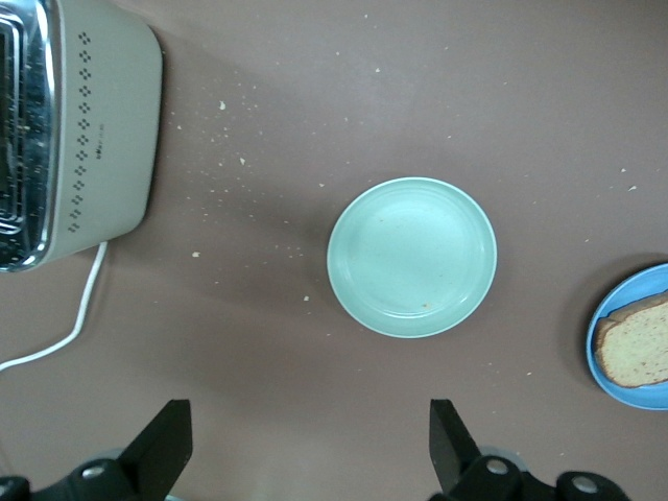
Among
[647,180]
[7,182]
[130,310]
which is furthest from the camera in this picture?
[130,310]

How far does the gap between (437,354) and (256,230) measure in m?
0.286

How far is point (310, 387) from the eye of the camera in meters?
0.559

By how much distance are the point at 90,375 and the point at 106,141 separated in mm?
369

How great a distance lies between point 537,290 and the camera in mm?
503

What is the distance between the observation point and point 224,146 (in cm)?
47.7

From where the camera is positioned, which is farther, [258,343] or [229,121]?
[258,343]

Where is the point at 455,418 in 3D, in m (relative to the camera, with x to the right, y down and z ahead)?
(0.039, 0.053, 0.132)

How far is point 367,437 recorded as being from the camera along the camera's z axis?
0.576 meters

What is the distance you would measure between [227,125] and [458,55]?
27.1 cm

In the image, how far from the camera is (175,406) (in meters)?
0.142

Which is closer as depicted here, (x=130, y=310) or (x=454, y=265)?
(x=454, y=265)

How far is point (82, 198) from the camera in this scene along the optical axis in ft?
1.185

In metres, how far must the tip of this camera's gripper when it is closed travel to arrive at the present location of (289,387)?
0.419

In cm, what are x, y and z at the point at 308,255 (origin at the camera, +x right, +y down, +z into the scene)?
(-3.7, 0.0, 50.8)

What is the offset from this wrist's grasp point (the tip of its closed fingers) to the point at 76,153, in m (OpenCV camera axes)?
(-0.208, -0.147, 0.171)

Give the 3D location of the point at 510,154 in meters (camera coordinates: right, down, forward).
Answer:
(0.199, -0.115, 0.462)

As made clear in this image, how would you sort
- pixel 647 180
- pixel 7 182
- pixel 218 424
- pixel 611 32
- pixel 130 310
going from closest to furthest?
pixel 7 182
pixel 611 32
pixel 647 180
pixel 130 310
pixel 218 424

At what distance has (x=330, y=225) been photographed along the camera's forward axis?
49.6 centimetres

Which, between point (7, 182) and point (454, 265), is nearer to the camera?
point (7, 182)

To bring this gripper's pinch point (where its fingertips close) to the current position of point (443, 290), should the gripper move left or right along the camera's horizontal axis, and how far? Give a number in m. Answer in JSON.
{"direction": "right", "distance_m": 0.142}

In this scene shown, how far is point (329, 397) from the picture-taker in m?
0.562

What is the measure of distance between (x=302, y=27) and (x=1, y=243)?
0.354 m

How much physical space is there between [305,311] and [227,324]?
0.108 meters

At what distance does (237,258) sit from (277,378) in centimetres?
17.7

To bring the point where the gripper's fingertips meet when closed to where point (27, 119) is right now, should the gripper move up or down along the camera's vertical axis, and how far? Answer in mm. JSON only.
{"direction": "up", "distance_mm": 164}

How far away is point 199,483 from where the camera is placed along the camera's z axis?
2.023 ft
